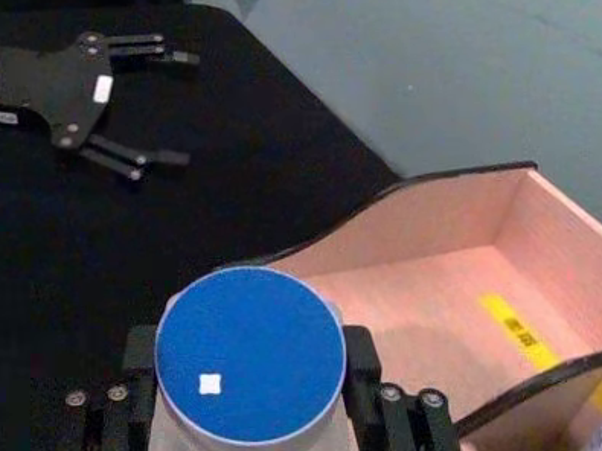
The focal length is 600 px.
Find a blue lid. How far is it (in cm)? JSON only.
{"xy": [250, 360], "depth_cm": 14.3}
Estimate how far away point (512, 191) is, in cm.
32.3
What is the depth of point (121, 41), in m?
0.38
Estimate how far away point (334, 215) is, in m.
0.49
